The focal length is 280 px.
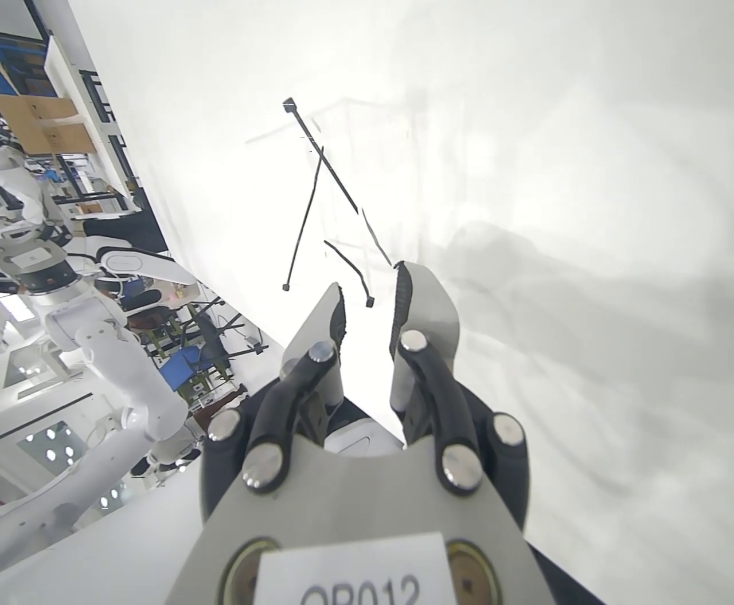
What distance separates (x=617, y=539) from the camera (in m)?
0.14

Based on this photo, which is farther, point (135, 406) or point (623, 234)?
point (135, 406)

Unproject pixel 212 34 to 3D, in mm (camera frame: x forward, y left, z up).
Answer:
(206, 130, 206)

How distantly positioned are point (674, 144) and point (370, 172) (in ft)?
0.41

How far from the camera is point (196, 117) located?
0.918ft

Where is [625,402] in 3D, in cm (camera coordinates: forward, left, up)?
(11.3, -11.1, -5.0)

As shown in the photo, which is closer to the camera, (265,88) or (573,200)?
(573,200)

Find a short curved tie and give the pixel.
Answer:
(370, 300)

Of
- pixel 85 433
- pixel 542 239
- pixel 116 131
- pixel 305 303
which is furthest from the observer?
pixel 85 433

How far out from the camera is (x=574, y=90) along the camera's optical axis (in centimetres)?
8.9

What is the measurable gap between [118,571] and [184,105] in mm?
597

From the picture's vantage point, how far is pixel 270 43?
0.560 feet

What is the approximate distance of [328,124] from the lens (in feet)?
0.54

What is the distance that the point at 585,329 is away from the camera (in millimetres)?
113

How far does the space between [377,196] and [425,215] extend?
0.116 feet

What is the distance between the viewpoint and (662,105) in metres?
0.08

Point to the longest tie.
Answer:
(331, 167)

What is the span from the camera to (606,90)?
8.4cm

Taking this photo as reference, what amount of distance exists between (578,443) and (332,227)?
0.20m
